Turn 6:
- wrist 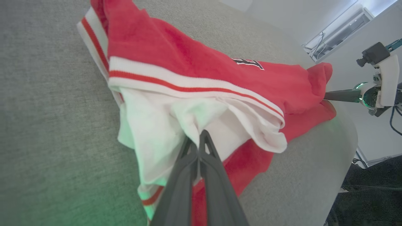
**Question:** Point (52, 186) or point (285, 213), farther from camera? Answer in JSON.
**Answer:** {"estimate": "point (285, 213)"}

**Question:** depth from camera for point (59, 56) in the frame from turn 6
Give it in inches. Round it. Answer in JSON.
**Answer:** {"estimate_in": 5}

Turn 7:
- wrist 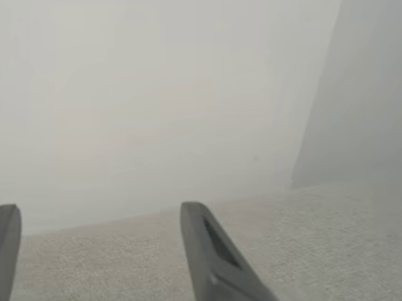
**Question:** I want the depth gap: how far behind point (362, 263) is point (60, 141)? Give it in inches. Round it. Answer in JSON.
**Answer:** {"estimate_in": 6}

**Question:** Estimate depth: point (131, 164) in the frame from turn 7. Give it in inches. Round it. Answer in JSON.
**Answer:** {"estimate_in": 22}

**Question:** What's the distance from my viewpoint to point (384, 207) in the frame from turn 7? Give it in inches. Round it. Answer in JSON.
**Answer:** {"estimate_in": 17}

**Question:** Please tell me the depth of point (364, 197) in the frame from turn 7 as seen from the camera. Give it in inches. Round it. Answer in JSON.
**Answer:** {"estimate_in": 18}

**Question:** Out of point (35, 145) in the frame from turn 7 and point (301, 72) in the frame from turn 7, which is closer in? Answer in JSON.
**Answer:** {"estimate": "point (35, 145) in the frame from turn 7"}

